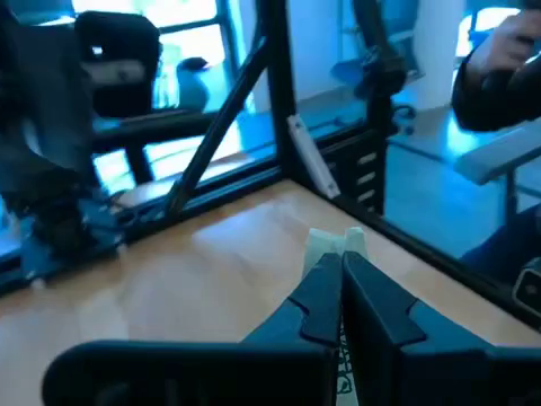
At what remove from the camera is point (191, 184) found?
1.892 feet

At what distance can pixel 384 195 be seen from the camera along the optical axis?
81.6 cm

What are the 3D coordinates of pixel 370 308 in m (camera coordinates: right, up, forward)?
(0.019, -0.020, 0.069)

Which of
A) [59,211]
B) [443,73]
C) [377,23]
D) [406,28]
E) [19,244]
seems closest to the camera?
[59,211]

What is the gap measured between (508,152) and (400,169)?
1.707m

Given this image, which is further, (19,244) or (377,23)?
(377,23)

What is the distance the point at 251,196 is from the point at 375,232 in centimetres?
22.6

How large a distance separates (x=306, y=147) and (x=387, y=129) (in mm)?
246

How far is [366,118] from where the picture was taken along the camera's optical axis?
76.3 centimetres

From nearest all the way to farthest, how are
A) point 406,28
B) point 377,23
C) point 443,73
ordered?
point 377,23 → point 406,28 → point 443,73

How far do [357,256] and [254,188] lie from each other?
21.43 inches

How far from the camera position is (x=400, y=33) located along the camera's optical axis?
116.58 inches

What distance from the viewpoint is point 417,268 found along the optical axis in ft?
1.421

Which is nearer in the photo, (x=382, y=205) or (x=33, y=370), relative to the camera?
(x=33, y=370)

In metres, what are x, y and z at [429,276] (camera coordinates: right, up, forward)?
(0.189, -0.088, 0.420)

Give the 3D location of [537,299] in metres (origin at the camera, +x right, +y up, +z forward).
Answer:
(0.258, -0.093, 0.332)

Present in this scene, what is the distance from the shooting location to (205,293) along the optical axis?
17.45 inches

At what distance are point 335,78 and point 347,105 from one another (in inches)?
13.68

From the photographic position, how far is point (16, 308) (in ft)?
1.513

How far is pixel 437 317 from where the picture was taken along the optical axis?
6.3cm

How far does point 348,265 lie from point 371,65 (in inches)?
27.45

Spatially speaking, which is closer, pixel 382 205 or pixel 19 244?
pixel 19 244

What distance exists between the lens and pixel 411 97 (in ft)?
10.636
